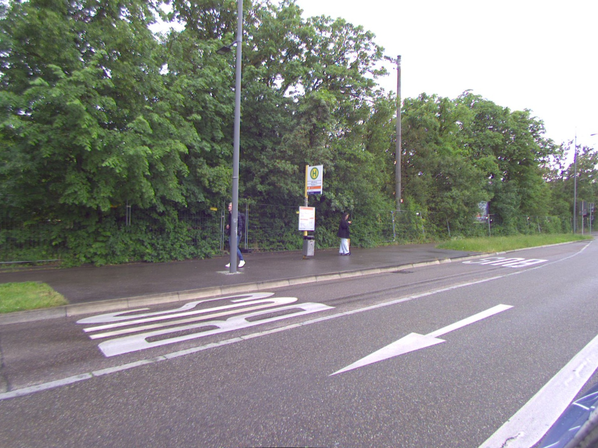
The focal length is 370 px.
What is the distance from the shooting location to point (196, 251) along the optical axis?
1306 cm

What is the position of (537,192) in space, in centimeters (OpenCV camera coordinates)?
(2256, -289, 3589)

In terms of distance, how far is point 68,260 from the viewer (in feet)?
34.5

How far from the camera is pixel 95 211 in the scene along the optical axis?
11.1 m

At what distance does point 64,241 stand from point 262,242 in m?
7.47

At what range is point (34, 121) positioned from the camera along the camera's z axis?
9.96m

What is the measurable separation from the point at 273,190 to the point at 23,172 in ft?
27.7

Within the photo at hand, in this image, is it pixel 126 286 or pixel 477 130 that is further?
pixel 477 130

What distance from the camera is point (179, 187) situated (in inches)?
485

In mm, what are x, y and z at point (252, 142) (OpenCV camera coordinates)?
(-2006, -3379, 15784)

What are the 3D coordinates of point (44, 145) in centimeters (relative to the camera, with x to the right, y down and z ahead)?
(-652, -192, 925)

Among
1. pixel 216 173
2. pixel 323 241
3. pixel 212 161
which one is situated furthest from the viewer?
pixel 323 241

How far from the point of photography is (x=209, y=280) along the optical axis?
8.56m

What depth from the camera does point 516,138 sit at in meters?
34.5

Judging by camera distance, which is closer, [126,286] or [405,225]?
[126,286]

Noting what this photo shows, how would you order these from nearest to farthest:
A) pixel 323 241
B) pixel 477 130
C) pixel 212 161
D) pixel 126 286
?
pixel 126 286
pixel 212 161
pixel 323 241
pixel 477 130

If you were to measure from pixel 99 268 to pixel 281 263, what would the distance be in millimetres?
5350

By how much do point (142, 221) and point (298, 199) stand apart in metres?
6.72

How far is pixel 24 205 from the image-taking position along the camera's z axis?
9.66m

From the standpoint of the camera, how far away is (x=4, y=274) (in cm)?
887

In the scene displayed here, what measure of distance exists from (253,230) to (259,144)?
3550 millimetres

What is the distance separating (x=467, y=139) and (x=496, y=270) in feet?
75.2

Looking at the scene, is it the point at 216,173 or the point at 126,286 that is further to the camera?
the point at 216,173
